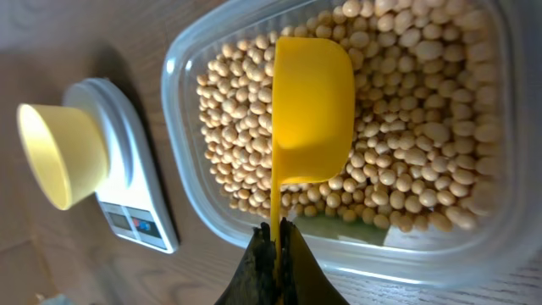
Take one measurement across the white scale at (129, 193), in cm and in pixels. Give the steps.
True span ~ 21.8 cm
Opposite edges: (90, 79), (149, 246)
Apparent span = sqrt((149 - 90)**2 + (246 - 79)**2) = 177 px
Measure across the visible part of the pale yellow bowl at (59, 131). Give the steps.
True span ~ 10.0 cm
Opposite edges: (46, 106), (86, 196)
Apparent span = sqrt((86 - 46)**2 + (196 - 106)**2) = 98 px
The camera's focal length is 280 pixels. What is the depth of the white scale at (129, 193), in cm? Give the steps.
Depth = focal length * true span / apparent span = 280 * 21.8 / 177 = 34.5 cm
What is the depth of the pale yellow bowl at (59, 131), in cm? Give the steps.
Depth = focal length * true span / apparent span = 280 * 10.0 / 98 = 28.6 cm
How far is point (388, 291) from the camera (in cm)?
18.7
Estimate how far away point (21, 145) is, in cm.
68.3
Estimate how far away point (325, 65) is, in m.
0.102
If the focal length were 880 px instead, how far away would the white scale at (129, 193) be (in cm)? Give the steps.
Depth = focal length * true span / apparent span = 880 * 21.8 / 177 = 108.4 cm
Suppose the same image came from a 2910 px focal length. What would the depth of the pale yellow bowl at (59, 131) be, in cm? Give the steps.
Depth = focal length * true span / apparent span = 2910 * 10.0 / 98 = 296.9 cm
